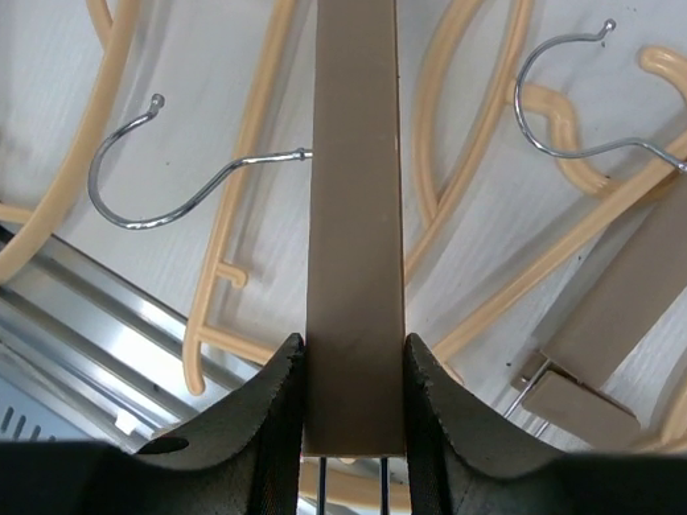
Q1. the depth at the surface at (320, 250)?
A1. That's 5.6 inches.

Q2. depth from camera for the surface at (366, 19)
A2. It's 6.4 inches away.

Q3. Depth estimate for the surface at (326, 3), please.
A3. I'd estimate 6.5 inches.

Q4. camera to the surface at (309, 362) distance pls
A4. Approximately 5.4 inches.

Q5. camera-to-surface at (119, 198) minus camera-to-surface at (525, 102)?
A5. 2.2 inches, approximately.

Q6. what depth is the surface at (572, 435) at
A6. Close to 9.1 inches.

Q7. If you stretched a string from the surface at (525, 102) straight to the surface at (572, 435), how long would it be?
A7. I'd say 6.0 inches.

